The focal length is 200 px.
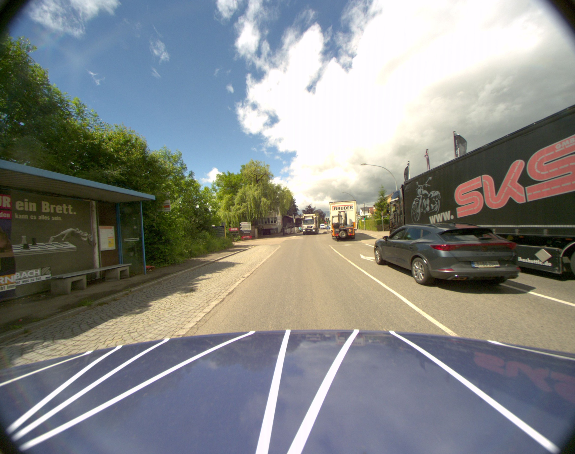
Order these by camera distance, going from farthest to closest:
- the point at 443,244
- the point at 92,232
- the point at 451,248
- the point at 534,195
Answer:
1. the point at 92,232
2. the point at 534,195
3. the point at 443,244
4. the point at 451,248

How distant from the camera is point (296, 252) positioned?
1321 centimetres

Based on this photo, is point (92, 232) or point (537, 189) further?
point (92, 232)

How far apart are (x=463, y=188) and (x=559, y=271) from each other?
147 inches

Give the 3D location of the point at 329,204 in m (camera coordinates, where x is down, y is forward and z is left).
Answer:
(-2.36, 19.62, -4.01)

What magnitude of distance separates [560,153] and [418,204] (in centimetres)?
580

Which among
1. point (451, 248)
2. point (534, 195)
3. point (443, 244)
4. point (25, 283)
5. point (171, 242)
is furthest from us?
point (171, 242)

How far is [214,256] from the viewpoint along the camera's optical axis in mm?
12966

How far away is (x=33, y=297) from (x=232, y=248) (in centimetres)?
1323

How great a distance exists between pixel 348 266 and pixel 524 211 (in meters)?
5.22

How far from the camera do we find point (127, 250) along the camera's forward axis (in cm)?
771

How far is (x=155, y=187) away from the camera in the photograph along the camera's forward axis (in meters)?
7.83

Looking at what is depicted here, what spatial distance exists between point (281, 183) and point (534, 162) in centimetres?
3384

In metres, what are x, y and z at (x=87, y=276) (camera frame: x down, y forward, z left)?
(1.35, 5.73, 5.72)

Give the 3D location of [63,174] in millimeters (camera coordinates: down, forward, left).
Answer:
(-1513, 5563, 6215)

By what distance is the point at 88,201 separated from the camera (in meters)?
6.07

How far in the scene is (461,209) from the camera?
7830 millimetres

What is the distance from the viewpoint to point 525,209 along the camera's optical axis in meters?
5.43

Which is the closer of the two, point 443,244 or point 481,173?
point 443,244

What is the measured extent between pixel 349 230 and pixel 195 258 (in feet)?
42.0

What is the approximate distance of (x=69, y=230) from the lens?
588cm

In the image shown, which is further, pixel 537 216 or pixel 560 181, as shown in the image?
pixel 537 216

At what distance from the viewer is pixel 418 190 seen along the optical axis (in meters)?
10.6
